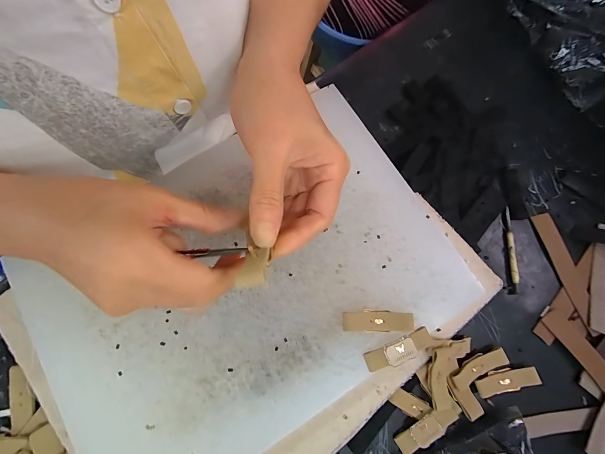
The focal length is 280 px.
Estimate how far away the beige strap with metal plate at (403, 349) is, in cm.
23.3
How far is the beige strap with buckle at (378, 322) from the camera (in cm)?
24.0
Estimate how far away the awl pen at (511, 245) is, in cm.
30.2
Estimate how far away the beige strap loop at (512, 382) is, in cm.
27.0
